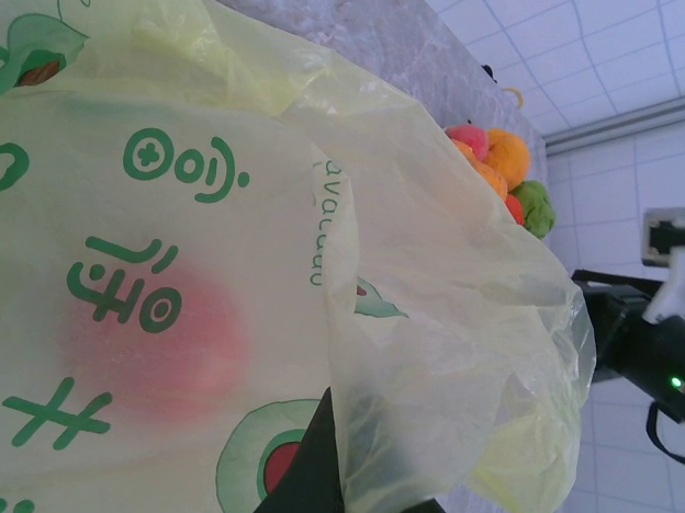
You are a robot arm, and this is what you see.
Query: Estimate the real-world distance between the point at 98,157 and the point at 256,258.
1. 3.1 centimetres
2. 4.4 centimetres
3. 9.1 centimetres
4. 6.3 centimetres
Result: 3.
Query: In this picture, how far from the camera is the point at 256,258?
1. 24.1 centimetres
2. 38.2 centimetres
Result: 1.
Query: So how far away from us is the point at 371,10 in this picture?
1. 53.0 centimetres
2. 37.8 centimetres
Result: 2.
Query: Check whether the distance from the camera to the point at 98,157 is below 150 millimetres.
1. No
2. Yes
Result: 1.
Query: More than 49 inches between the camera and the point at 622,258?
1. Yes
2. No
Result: 2.
